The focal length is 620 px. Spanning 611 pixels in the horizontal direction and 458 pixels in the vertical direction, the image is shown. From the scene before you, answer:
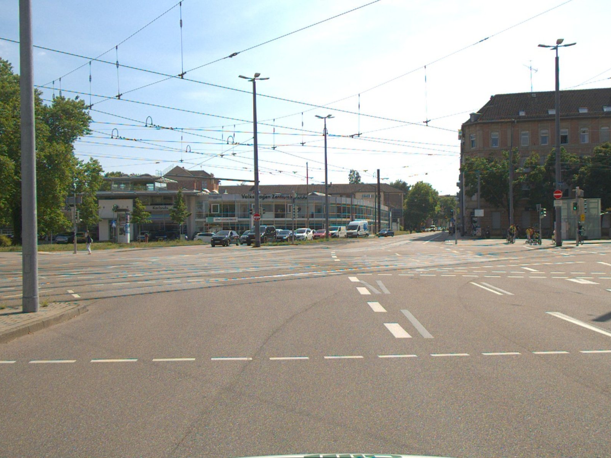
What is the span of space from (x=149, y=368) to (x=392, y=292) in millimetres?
9179

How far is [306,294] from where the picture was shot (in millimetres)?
14839

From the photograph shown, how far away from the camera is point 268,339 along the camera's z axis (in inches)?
361

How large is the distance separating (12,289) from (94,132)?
63.6 m

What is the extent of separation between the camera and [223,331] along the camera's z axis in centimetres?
969

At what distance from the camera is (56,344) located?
27.9 ft

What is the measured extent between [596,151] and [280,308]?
237ft

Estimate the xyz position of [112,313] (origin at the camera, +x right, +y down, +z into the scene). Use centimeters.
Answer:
(-358, 149, 1152)

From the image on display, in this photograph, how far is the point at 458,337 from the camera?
9.32 meters

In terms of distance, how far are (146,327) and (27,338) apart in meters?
1.80

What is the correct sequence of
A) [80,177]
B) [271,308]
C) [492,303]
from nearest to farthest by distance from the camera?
[271,308], [492,303], [80,177]

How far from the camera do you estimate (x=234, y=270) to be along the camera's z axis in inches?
903

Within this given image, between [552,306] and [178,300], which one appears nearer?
[552,306]

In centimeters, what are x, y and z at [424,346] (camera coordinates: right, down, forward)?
(163, 155, 847)

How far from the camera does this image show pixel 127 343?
8.70 meters

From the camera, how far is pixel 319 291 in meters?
15.7

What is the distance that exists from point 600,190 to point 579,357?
7444 centimetres

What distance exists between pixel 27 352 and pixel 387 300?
7974mm

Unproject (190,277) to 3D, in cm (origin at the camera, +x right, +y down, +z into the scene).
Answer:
(-376, 151, 2030)

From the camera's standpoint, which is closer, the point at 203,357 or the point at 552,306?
the point at 203,357

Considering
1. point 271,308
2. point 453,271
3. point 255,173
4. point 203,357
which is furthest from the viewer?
point 255,173

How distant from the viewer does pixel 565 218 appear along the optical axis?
65537mm
